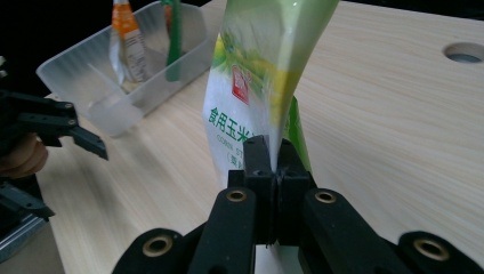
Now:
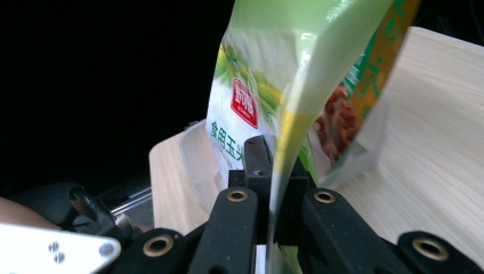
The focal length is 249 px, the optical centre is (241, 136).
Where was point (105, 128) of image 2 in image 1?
out of view
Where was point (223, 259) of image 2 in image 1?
on the gripper
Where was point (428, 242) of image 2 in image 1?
on the gripper
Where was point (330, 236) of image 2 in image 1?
on the gripper
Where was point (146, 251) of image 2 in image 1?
on the gripper
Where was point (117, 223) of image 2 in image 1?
out of view
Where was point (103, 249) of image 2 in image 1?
out of view
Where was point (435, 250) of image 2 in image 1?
on the gripper
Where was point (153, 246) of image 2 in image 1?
on the gripper
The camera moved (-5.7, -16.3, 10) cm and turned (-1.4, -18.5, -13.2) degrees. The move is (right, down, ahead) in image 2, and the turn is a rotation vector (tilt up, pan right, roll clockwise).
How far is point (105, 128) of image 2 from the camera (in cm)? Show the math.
Same point in image 1: out of view, so can't triangulate
Estimated depth ≈ 99.3 cm
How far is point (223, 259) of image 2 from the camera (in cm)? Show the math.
Same point in image 1: it moves with the camera, so can't triangulate
Estimated depth ≈ 4.9 cm
